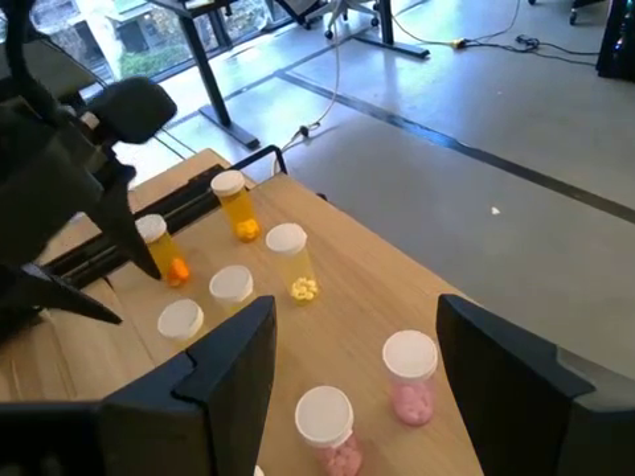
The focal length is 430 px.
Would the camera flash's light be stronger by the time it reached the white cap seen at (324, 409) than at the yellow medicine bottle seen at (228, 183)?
yes

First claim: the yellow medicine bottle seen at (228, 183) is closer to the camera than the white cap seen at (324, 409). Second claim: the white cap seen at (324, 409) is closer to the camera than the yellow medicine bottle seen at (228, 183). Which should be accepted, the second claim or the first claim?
the second claim

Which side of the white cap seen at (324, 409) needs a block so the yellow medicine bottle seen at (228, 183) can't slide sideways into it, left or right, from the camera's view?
left

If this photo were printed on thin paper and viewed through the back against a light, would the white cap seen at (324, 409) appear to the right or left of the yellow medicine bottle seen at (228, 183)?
left

